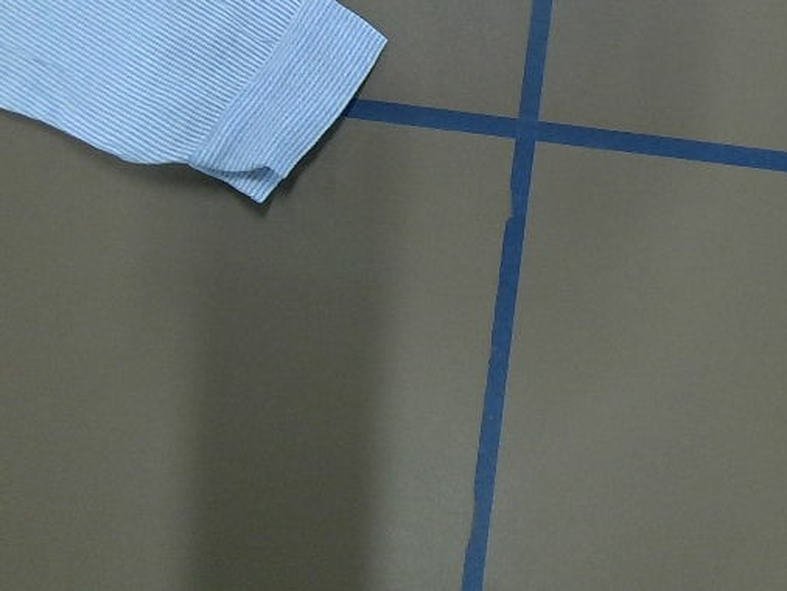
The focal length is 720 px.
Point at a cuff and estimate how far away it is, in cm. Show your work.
Pixel: (327, 53)
Edges: (231, 184), (352, 12)
Apparent size = sqrt((352 - 231)^2 + (184 - 12)^2) = 210 px
Physical size: about 10.2 cm
Distance from the camera = focal length * physical size / apparent size = 720 * 10.2 / 210 = 35.0 cm
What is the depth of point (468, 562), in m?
0.354
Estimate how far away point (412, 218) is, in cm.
35.5
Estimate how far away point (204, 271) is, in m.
0.350
